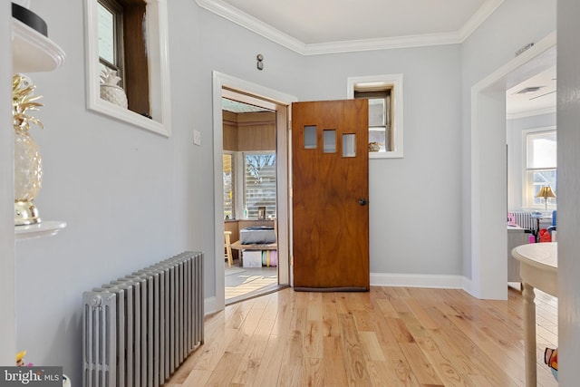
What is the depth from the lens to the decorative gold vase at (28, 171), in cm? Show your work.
Edge pixels: (27, 131), (27, 224)
Real size across the view ≈ 22.7 cm
Apparent size = 224 - 131 = 93 px
Focal length ≈ 310 px
Depth = focal length × real size / apparent size = 310 × 22.7 / 93 = 75.7 cm
